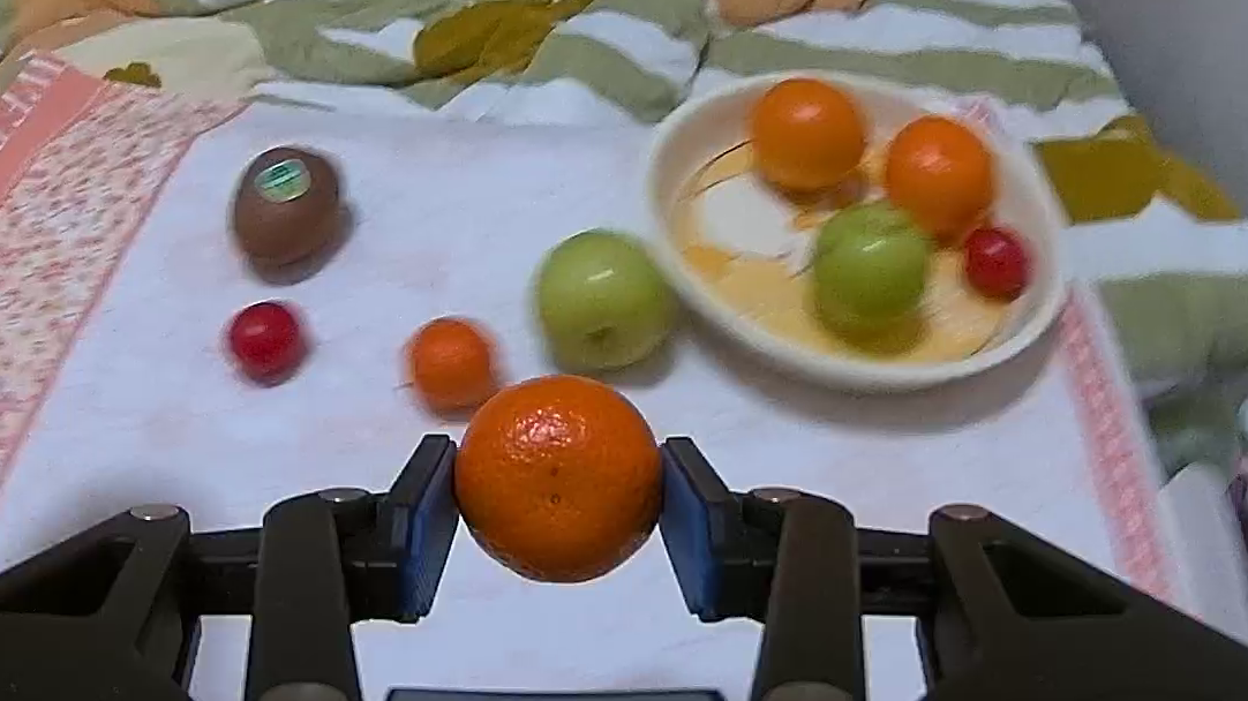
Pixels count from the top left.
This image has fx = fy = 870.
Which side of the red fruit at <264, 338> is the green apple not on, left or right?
left

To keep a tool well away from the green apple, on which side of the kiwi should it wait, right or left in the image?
left

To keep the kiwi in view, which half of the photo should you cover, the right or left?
right

